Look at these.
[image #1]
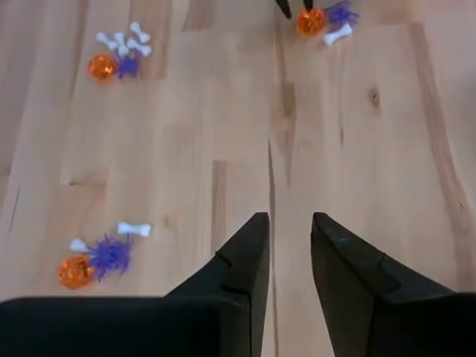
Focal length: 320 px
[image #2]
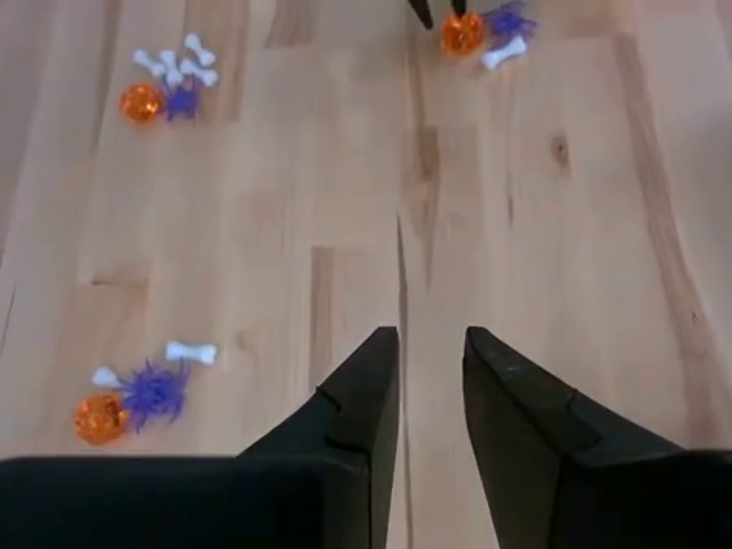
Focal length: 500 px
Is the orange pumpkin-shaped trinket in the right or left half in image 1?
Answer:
left
